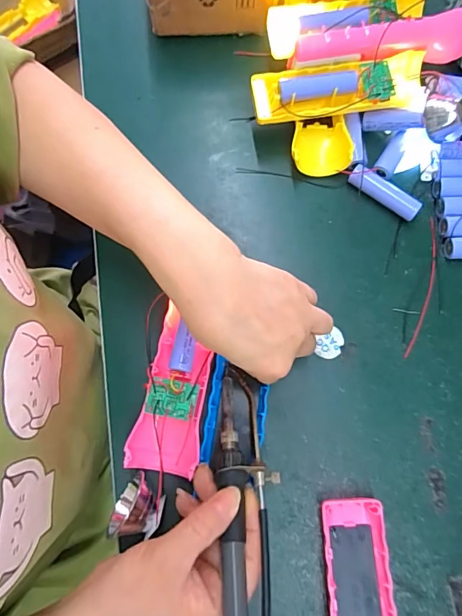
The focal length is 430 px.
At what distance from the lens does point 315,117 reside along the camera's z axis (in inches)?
13.98

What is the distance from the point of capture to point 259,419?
12.55 inches

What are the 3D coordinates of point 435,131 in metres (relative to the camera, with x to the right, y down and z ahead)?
(0.177, -0.155, 0.348)

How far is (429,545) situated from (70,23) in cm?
69.8

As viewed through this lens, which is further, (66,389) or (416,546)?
(416,546)

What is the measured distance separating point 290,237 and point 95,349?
187 millimetres

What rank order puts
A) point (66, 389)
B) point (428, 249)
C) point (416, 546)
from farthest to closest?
point (428, 249) → point (416, 546) → point (66, 389)

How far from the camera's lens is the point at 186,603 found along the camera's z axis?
0.247 m

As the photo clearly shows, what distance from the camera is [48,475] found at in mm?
251

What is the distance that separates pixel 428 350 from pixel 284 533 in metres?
0.178

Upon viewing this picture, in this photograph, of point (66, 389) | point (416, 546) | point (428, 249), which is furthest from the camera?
point (428, 249)

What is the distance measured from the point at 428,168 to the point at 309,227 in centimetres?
12.2

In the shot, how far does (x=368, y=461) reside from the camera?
32.9cm

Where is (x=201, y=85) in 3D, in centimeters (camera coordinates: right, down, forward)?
(-2.7, -22.0, 39.8)

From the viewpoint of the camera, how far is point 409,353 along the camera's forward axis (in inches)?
13.53

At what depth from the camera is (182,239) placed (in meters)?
0.235

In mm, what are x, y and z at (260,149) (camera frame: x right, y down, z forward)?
(28, -151, 383)

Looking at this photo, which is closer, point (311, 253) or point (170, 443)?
point (170, 443)

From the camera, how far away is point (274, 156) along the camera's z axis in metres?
0.380

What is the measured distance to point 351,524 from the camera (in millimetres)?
318

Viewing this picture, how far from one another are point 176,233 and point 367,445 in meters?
0.220

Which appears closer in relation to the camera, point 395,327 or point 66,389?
point 66,389

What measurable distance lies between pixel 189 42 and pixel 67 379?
34.1 centimetres
